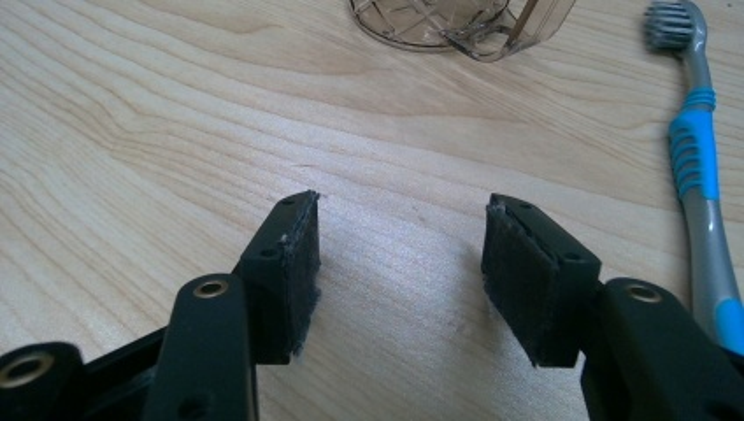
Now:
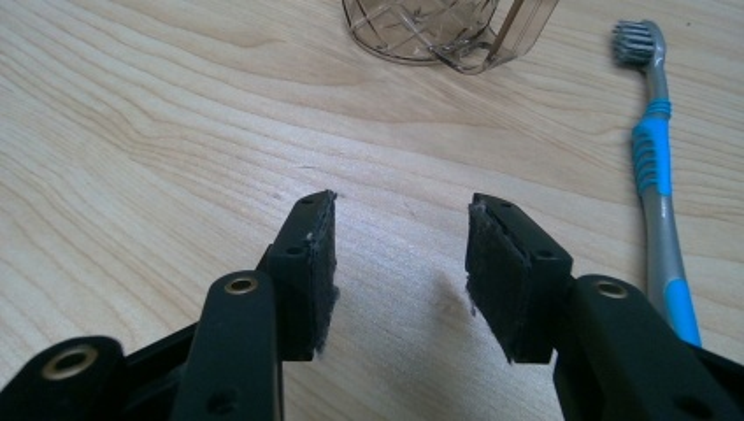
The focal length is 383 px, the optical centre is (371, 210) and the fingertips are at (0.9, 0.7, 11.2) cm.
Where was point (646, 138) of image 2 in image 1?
[686, 133]
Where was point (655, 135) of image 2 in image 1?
[697, 130]
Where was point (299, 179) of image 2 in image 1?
[295, 179]
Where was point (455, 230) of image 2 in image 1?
[470, 234]
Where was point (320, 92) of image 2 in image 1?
[320, 82]
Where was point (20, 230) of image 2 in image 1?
out of view
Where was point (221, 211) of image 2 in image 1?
[209, 215]
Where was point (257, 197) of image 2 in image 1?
[248, 199]
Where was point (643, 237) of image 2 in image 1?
[685, 246]
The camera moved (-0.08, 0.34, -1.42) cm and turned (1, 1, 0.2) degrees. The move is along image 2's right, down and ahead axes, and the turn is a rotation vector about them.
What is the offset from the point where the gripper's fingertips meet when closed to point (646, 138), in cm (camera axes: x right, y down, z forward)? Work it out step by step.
In image 1: (686, 133)
Lens distortion: small
Without the rotation = (686, 133) rotated by (-1, -1, -0.2) degrees = (674, 140)
Disparity in x = 674 − 646 = 28 px
Pixels from centre = 674 − 371 = 303 px
Depth = (focal length × move right − pixels from centre × move ahead) ÷ disparity = (383 × (-0.08) − 303 × (-1.42)) ÷ 28 = (-30.64 − (-430.26)) ÷ 28 = 399.62 ÷ 28 = 14.3 cm
Right of the camera = (x − centre x) × depth ÷ focal length = (646 − 371) × 14.3 ÷ 383 = 10.3 cm
Down from the camera = (y − centre y) × depth ÷ focal length = (138 − 210) × 14.3 ÷ 383 = -2.7 cm
Offset = (right, down, depth) − fingertips = (10.3, -2.7, 14.3) − (0.9, 0.7, 11.2) = (9.4, -3.4, 3.1) cm
Between the fingers? no
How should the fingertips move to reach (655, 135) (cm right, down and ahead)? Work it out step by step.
In image 1: (697, 130)
Lens distortion: small
Without the rotation = (697, 130) rotated by (-1, -1, -0.2) degrees = (684, 137)
Disparity in x = 684 − 655 = 29 px
Pixels from centre = 684 − 371 = 313 px
Depth = (focal length × move right − pixels from centre × move ahead) ÷ disparity = (383 × (-0.08) − 313 × (-1.42)) ÷ 29 = (-30.64 − (-444.46)) ÷ 29 = 413.82 ÷ 29 = 14.3 cm
Right of the camera ≈ 10.8 cm
Down from the camera ≈ -2.8 cm
Offset = (right, down, depth) − fingertips = (10.8, -2.8, 14.3) − (0.9, 0.7, 11.2) = (9.9, -3.5, 3.1) cm
Between the fingers? no
